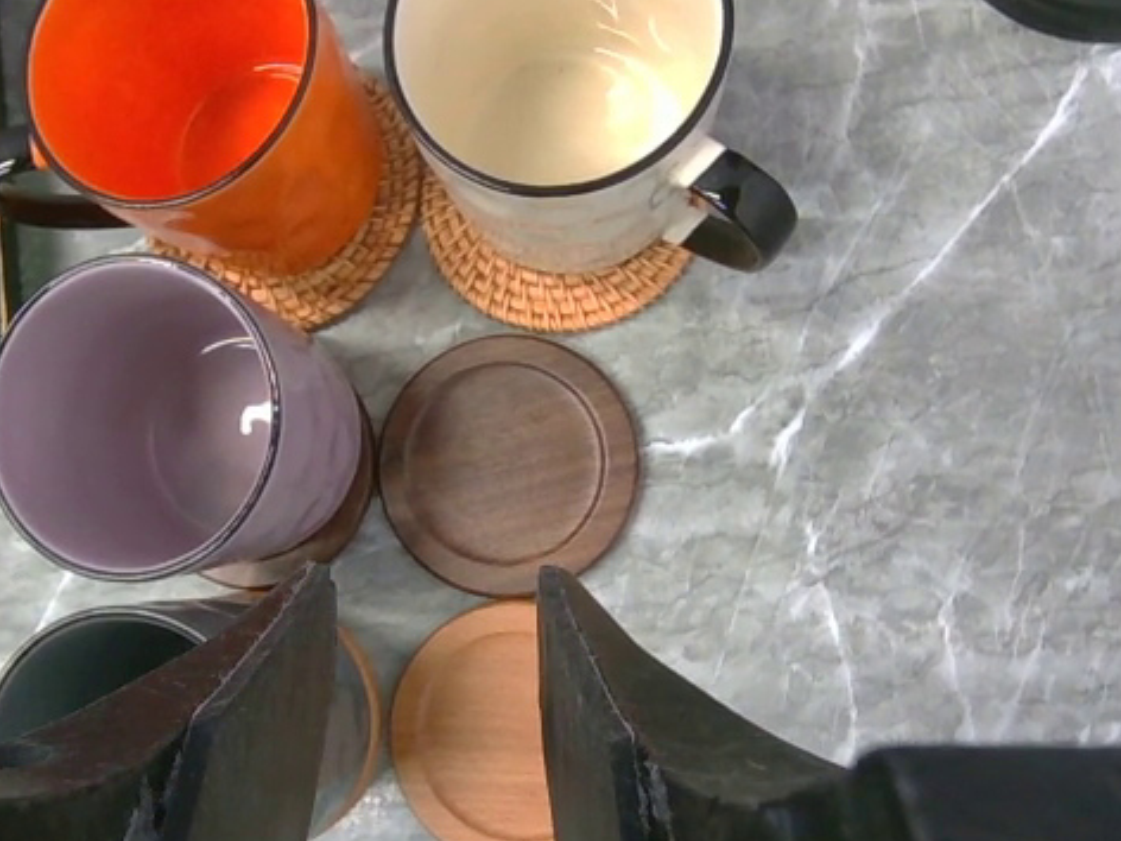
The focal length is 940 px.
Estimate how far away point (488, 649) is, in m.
0.315
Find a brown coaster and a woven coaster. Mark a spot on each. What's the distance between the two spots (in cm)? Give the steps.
Brown coaster: pixel (509, 440), depth ≈ 31.9 cm
Woven coaster: pixel (530, 298), depth ≈ 32.3 cm
Gap in the image plane ≈ 5.0 cm
Depth gap = 32.3 - 31.9 = 0.4 cm
Distance = √(gap in the image plane² + depth gap²) = √(5.0² + 0.4²) = 5.0 cm
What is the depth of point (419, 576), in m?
0.327
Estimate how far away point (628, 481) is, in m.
0.310
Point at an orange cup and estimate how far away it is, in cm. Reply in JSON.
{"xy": [198, 105], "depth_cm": 33.5}
